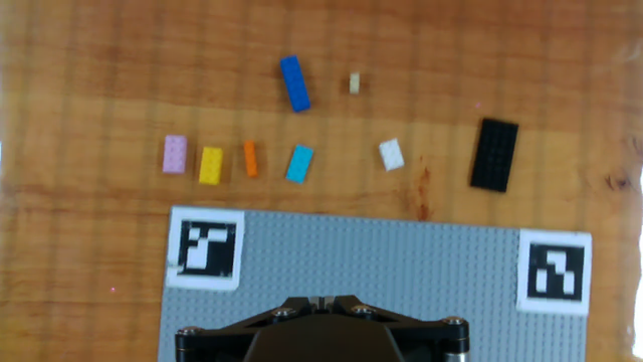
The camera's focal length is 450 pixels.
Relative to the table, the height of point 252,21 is 0.000 meters.
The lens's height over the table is 0.419 meters.
